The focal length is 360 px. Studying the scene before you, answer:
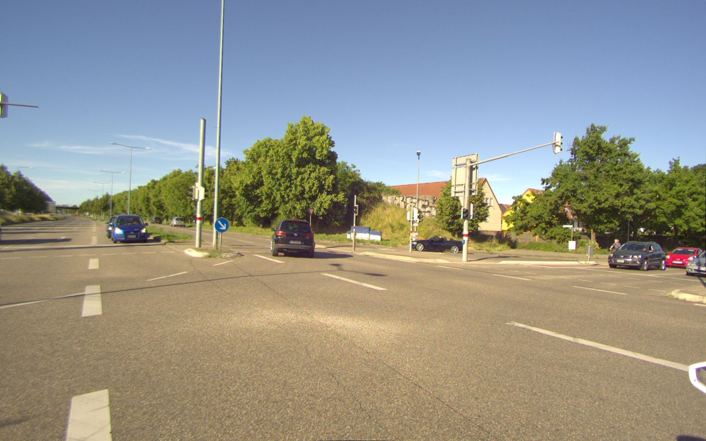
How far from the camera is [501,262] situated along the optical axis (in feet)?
68.1

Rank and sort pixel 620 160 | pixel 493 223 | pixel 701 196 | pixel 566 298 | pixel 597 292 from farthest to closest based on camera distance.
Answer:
1. pixel 493 223
2. pixel 701 196
3. pixel 620 160
4. pixel 597 292
5. pixel 566 298

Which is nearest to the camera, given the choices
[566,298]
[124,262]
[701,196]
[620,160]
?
[566,298]

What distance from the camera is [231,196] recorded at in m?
56.9

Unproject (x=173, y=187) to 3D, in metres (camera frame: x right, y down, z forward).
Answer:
(-34.44, -6.48, 68.42)

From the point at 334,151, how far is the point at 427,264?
2697 centimetres

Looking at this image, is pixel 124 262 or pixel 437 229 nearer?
pixel 124 262

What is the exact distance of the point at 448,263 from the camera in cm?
1687

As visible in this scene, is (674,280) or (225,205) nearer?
(674,280)

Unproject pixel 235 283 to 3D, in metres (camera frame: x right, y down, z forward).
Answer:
(-2.80, 1.35, 8.46)

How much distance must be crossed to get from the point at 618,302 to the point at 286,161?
34.4 meters

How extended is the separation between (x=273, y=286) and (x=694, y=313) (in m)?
9.28

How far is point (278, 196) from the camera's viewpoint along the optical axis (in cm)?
3797

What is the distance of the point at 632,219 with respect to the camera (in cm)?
4501

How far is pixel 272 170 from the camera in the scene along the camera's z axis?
1482 inches

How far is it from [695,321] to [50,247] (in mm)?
22284

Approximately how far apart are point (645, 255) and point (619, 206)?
735 inches

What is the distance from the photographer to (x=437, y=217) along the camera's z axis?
126 ft

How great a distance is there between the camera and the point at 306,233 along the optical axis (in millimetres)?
15346

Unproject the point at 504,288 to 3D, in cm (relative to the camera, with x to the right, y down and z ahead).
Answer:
(412, 174, 1004)

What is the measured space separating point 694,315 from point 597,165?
122ft

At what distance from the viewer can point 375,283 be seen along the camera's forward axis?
9.62m

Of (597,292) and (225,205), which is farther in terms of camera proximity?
(225,205)
